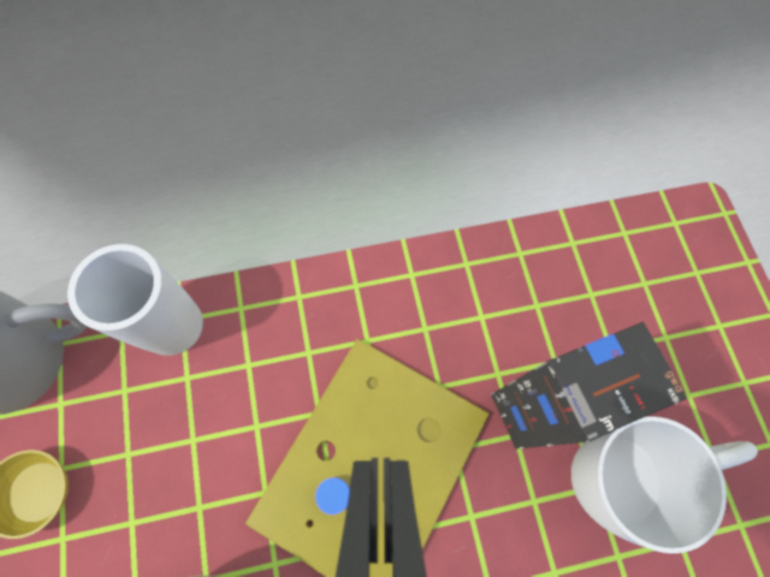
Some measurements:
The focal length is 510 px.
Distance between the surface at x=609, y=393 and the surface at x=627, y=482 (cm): 15
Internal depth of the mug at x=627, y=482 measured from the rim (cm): 6
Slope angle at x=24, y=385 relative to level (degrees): 87
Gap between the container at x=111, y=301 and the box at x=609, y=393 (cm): 22
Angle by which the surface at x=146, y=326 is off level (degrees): 89
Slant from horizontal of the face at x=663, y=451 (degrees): 81
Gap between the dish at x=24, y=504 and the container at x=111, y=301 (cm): 9
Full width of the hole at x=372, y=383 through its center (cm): 1
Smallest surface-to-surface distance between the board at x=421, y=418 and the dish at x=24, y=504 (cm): 12
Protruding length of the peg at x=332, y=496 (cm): 1
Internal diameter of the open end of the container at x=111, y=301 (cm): 5
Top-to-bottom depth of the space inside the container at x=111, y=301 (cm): 9
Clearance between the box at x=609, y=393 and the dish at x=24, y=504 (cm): 30
